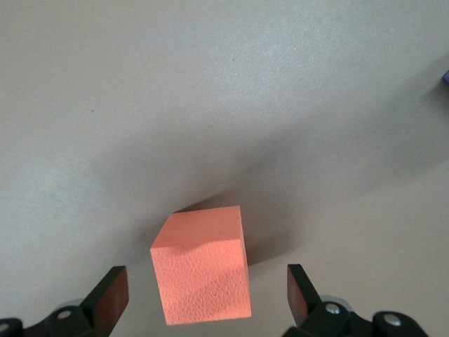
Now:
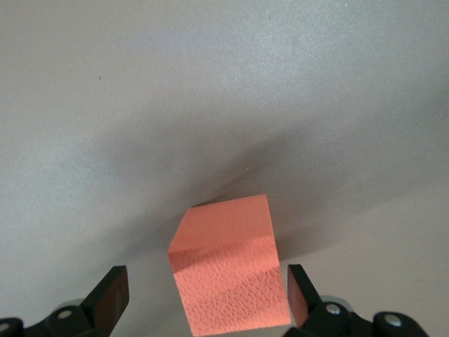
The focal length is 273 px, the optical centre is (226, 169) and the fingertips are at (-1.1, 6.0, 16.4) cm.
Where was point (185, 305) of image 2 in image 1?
[162, 295]
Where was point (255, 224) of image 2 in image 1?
[226, 229]
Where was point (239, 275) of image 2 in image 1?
[210, 271]
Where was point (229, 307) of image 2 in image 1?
[199, 300]
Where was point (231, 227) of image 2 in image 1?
[206, 231]
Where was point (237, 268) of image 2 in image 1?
[209, 265]
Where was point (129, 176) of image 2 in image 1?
[119, 194]
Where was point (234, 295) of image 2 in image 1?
[205, 289]
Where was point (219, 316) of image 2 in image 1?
[190, 307]
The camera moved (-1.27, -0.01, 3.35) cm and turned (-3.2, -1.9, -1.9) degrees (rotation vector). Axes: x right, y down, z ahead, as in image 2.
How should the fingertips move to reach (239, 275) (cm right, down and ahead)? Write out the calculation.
In image 1: (210, 271)
Lens distortion: small
Corrected for the turn = (210, 271) rotated by (3.2, 1.9, 1.9) degrees = (216, 253)
Parallax in x = 216 − 239 = -23 px
Pixels from centre = 216 − 226 = -10 px
Depth = (focal length × move right − pixels from centre × move ahead) ÷ parallax = (273 × (-1.27) − (-10) × 3.35) ÷ (-23) = (-346.71 − (-33.5)) ÷ (-23) = -313.21 ÷ (-23) = 13.6 cm
Right of the camera = (x − centre x) × depth ÷ focal length = (239 − 226) × 13.6 ÷ 273 = 0.6 cm
Down from the camera = (y − centre y) × depth ÷ focal length = (275 − 169) × 13.6 ÷ 273 = 5.3 cm
Offset = (right, down, depth) − fingertips = (0.6, 5.3, 13.6) − (-1.1, 6.0, 16.4) = (1.7, -0.7, -2.8) cm
Between the fingers? maybe
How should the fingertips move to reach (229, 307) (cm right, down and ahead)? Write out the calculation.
In image 1: (199, 300)
Lens distortion: small
Corrected for the turn = (199, 300) rotated by (3.2, 1.9, 1.9) degrees = (205, 281)
Parallax in y = 281 − 307 = -26 px
Pixels from centre = 281 − 169 = 112 px
Depth = (focal length × move down − pixels from centre × move ahead) ÷ parallax = (273 × (-0.01) − 112 × 3.35) ÷ (-26) = (-2.73 − 375.2) ÷ (-26) = -377.93 ÷ (-26) = 14.5 cm
Right of the camera = (x − centre x) × depth ÷ focal length = (229 − 226) × 14.5 ÷ 273 = 0.2 cm
Down from the camera = (y − centre y) × depth ÷ focal length = (307 − 169) × 14.5 ÷ 273 = 7.3 cm
Offset = (right, down, depth) − fingertips = (0.2, 7.3, 14.5) − (-1.1, 6.0, 16.4) = (1.3, 1.3, -1.9) cm
Between the fingers? maybe
